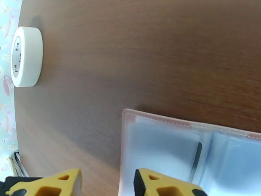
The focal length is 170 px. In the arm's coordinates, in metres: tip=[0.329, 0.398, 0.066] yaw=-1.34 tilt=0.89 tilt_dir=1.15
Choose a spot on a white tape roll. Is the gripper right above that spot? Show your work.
White tape roll: pixel (27, 57)
Going straight down, the gripper lands at: (160, 148)
Offset right in the image: about -0.218 m
Offset up in the image: about 0.098 m
Image right, in the arm's axes = (cos(yaw), sin(yaw)) = (cos(-1.34), sin(-1.34)) = (0.229, -0.973)
Image up, in the arm's axes = (-sin(yaw), cos(yaw)) = (0.973, 0.229)
Move = offset right * image right + offset up * image up = -0.218 * (0.229, -0.973) + 0.098 * (0.973, 0.229) = (0.045, 0.235) m
New position = tip + move = (0.329, 0.398) + (0.045, 0.235) = (0.374, 0.633) m
Distance to move = sqrt(0.045^2 + 0.235^2) = 0.239 m
Lined up (within 0.02 m)? 0.239 >= 0.02, so no
